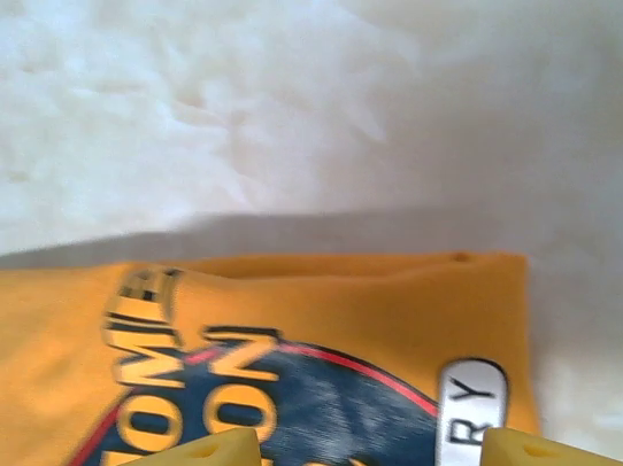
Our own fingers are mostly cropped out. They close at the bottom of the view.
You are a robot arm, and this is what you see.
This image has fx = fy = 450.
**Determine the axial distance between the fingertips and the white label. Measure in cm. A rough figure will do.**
Approximately 3 centimetres

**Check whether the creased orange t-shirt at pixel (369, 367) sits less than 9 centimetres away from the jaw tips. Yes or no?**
Yes

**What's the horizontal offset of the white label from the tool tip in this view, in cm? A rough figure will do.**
Right: 3 centimetres

